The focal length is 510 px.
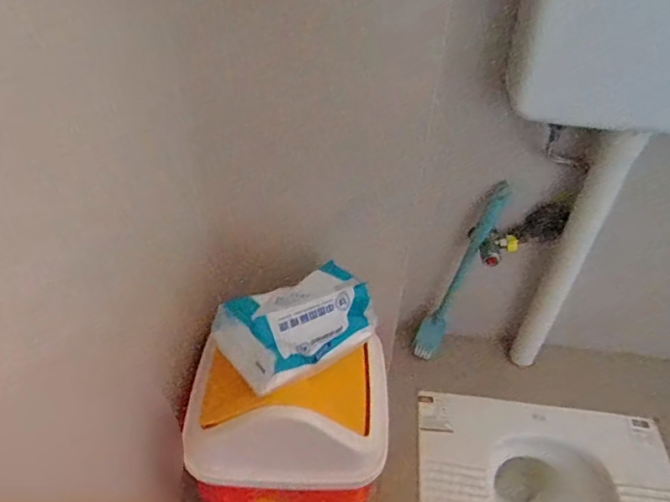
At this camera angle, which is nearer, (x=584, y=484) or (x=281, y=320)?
(x=281, y=320)

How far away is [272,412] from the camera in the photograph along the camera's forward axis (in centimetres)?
51.2

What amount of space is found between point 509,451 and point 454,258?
408 millimetres

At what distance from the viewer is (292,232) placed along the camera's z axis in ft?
3.555

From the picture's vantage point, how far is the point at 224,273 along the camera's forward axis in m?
1.069

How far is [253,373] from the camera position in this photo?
0.502 metres

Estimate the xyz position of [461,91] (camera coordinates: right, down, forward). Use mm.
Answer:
(197, -250, 802)

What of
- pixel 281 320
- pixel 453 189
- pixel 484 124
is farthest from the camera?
pixel 453 189

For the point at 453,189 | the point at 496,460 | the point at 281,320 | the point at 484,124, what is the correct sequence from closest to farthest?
the point at 281,320 → the point at 484,124 → the point at 453,189 → the point at 496,460

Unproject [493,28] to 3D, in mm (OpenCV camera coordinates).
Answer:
(213, -299, 689)

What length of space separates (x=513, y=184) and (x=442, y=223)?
0.137 metres

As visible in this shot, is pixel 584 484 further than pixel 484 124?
Yes

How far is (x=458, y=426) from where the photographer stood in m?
1.032

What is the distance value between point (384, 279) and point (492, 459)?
0.420 metres

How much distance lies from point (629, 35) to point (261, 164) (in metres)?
0.701

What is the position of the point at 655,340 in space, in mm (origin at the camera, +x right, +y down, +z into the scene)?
(597, 168, 937)

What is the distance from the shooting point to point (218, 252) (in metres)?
1.069

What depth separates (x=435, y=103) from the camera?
857 millimetres

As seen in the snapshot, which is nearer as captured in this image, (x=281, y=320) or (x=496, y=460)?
(x=281, y=320)

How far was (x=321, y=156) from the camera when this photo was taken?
3.387ft

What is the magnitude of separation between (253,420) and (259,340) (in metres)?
0.088

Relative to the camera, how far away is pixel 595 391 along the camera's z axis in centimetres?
108.2

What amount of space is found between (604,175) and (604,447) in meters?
0.518
